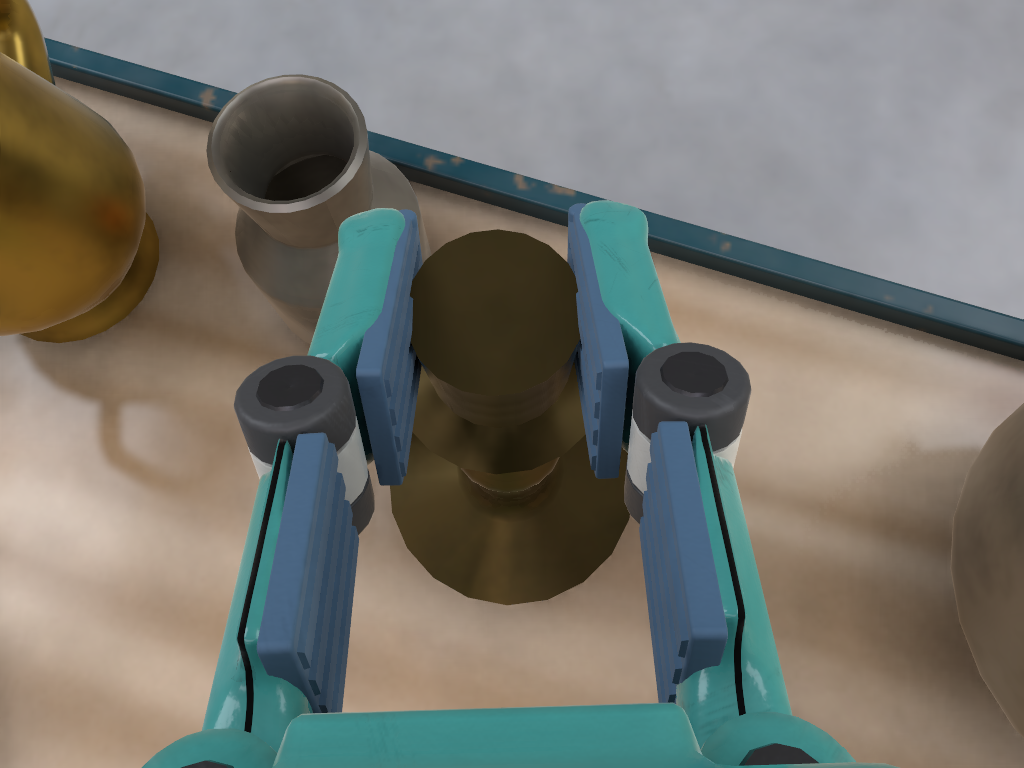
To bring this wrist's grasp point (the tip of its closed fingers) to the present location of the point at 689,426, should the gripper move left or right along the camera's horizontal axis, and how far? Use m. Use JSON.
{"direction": "right", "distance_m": 0.025}

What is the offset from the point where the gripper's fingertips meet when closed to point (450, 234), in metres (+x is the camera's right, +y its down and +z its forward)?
(-0.024, -0.052, 0.204)

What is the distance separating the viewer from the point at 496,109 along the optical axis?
1142mm

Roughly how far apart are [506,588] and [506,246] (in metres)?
0.150

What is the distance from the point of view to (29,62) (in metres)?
0.300

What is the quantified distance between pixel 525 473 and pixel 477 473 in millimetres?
13

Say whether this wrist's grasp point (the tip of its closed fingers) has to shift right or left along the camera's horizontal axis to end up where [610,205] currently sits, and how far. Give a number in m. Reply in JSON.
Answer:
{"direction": "right", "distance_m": 0.020}

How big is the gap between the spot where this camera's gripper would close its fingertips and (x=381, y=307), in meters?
0.025

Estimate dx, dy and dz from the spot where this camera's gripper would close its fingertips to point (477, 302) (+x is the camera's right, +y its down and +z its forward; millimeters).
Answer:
(-3, -1, -4)

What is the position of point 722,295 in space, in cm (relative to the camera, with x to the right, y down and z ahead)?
(8.8, -3.7, 32.9)

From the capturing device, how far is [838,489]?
0.303 metres

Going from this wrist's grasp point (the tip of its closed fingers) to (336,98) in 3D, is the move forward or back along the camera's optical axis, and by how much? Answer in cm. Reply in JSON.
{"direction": "forward", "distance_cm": 10.7}

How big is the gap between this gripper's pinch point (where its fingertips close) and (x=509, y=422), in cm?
2.3

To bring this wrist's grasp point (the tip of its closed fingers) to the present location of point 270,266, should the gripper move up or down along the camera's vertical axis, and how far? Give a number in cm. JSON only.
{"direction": "up", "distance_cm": 2.8}

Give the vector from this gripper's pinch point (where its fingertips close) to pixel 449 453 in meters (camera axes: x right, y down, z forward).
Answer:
(-0.009, 0.026, 0.016)

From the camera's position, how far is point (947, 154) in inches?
43.46

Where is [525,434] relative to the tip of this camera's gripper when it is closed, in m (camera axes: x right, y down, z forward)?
(0.005, 0.022, 0.014)

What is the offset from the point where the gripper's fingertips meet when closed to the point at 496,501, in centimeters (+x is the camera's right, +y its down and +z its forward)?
(-0.2, 4.9, 10.8)

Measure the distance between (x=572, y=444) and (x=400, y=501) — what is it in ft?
0.413

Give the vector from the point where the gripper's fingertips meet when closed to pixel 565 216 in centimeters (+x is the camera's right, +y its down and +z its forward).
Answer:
(2.5, -5.8, 19.6)
